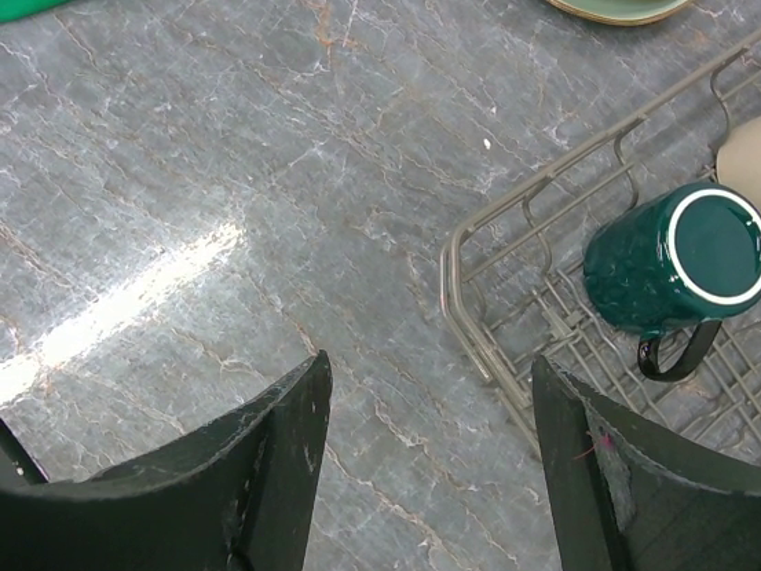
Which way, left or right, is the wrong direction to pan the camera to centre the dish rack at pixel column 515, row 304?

left

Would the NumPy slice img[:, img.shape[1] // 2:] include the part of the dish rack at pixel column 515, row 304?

yes

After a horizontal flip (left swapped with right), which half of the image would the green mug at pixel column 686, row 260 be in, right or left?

left

